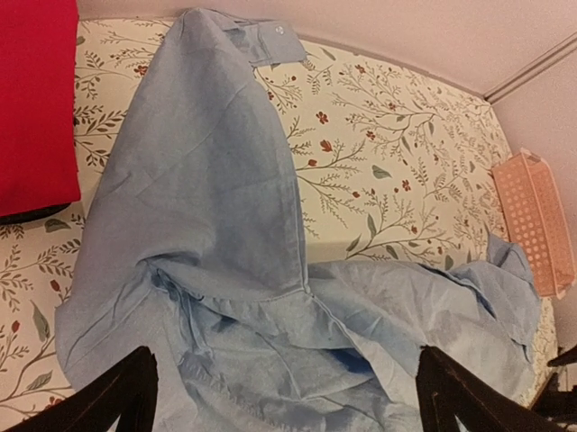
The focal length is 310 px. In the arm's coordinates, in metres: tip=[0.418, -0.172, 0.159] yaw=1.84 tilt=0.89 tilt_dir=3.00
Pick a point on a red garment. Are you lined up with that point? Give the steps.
Red garment: at (39, 175)
Going straight down, the gripper lands at: (205, 338)
Error right in the image ≈ -0.133 m
Error up in the image ≈ 0.093 m
Image right, in the arm's axes = (cos(yaw), sin(yaw)) = (cos(1.84), sin(1.84)) = (-0.266, 0.964)
Image up, in the arm's axes = (-sin(yaw), cos(yaw)) = (-0.964, -0.266)
Move = error right * image right + error up * image up = -0.133 * (-0.266, 0.964) + 0.093 * (-0.964, -0.266) = (-0.054, -0.153) m
Target = tip + move = (0.418, -0.172) + (-0.054, -0.153) = (0.364, -0.325) m
Distance to move = sqrt((-0.054)^2 + (-0.153)^2) = 0.162 m
Lined up (within 0.02 m)? 0.162 >= 0.02, so no
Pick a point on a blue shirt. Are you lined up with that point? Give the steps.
Blue shirt: at (265, 341)
Going straight down, the gripper lands at: (205, 338)
Error right in the image ≈ 0.046 m
Error up in the image ≈ -0.002 m
Image right, in the arm's axes = (cos(yaw), sin(yaw)) = (cos(1.84), sin(1.84)) = (-0.266, 0.964)
Image up, in the arm's axes = (-sin(yaw), cos(yaw)) = (-0.964, -0.266)
Move = error right * image right + error up * image up = 0.046 * (-0.266, 0.964) + (-0.002) * (-0.964, -0.266) = (-0.010, 0.045) m
Target = tip + move = (0.418, -0.172) + (-0.010, 0.045) = (0.408, -0.127) m
Distance to move = sqrt((-0.010)^2 + 0.045^2) = 0.046 m
Lined up (within 0.02 m)? 0.046 >= 0.02, so no
